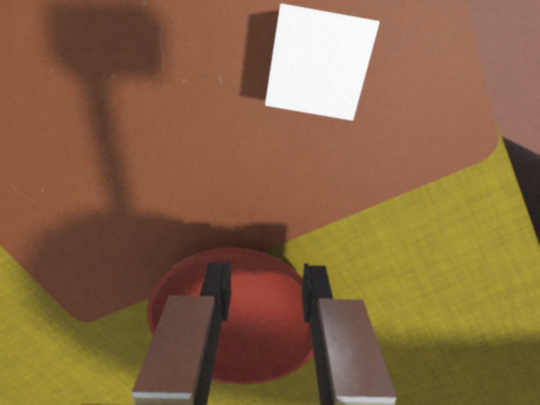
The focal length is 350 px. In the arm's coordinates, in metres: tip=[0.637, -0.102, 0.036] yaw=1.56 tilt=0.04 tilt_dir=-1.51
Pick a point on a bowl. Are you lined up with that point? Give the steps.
Bowl: at (255, 316)
Going straight down, the gripper lands at: (270, 231)
Offset right in the picture ≈ -0.009 m
Offset up in the picture ≈ -0.071 m
Picture right, in the arm's axes = (cos(yaw), sin(yaw)) = (cos(1.56), sin(1.56)) = (0.011, 1.000)
Picture up, in the arm's axes = (-sin(yaw), cos(yaw)) = (-1.000, 0.011)
Move = offset right × picture right + offset up × picture up = -0.009 × (0.011, 1.000) + (-0.071) × (-1.000, 0.011) = (0.071, -0.010) m
Target = tip + move = (0.637, -0.102) + (0.071, -0.010) = (0.708, -0.112) m
Length of the move = √(0.071² + (-0.010)²) = 0.072 m
Lined up (within 0.02 m)? 0.072 ≥ 0.02, so no
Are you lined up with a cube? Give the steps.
Cube: at (319, 62)
Going straight down, the gripper lands at: (270, 231)
Offset right in the picture ≈ 0.019 m
Offset up in the picture ≈ 0.105 m
Picture right, in the arm's axes = (cos(yaw), sin(yaw)) = (cos(1.56), sin(1.56)) = (0.011, 1.000)
Picture up, in the arm's axes = (-sin(yaw), cos(yaw)) = (-1.000, 0.011)
Move = offset right × picture right + offset up × picture up = 0.019 × (0.011, 1.000) + 0.105 × (-1.000, 0.011) = (-0.105, 0.020) m
Target = tip + move = (0.637, -0.102) + (-0.105, 0.020) = (0.532, -0.082) m
Length of the move = √((-0.105)² + 0.020²) = 0.107 m
Lined up (within 0.02 m)? 0.107 ≥ 0.02, so no
